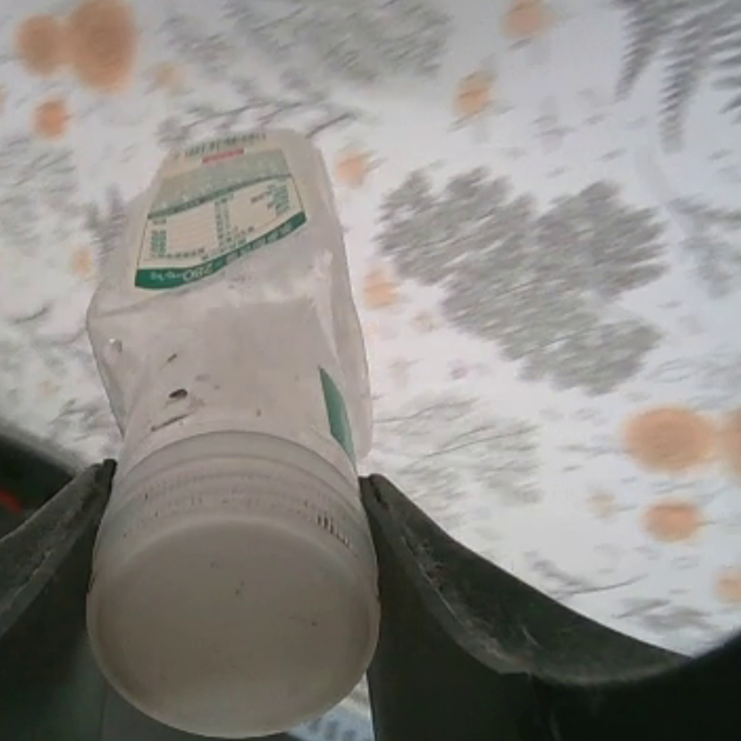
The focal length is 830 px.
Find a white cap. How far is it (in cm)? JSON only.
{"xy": [232, 613], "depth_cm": 11.7}
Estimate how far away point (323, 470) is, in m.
0.128
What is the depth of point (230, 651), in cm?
11.9
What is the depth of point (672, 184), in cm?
31.8
